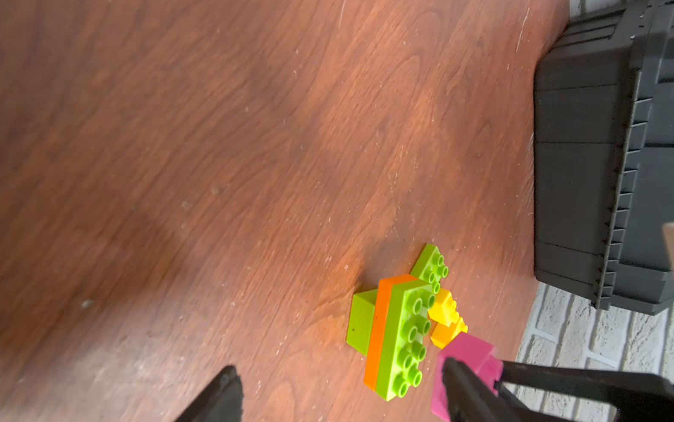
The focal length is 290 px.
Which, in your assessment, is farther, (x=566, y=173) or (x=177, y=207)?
(x=566, y=173)

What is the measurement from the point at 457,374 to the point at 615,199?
42.0 centimetres

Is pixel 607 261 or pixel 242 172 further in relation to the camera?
pixel 607 261

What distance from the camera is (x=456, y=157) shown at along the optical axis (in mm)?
257

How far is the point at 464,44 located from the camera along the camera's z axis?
234mm

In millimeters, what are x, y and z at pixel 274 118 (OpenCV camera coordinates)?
(-29, -40, 133)

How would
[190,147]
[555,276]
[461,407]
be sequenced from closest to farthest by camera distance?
[461,407] < [190,147] < [555,276]

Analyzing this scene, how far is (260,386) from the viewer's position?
0.15 metres

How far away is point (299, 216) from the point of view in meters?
0.15

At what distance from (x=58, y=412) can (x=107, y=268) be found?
0.05 metres

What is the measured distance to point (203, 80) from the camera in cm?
11.2

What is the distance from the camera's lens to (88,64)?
0.296 ft

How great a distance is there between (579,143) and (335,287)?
380mm

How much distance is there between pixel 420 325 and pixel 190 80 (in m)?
0.17

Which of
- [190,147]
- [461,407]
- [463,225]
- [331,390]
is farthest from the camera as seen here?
[463,225]

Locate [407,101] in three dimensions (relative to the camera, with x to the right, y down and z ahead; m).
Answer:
(0.048, -0.070, 0.195)

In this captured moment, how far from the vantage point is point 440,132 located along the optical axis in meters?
0.23

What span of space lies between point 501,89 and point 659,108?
0.16m

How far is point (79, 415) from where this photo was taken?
0.339 feet

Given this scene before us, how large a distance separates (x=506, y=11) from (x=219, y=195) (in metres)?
0.32

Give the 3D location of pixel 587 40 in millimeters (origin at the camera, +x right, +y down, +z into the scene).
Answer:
(307, -196, 343)

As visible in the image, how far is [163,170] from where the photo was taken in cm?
10.8
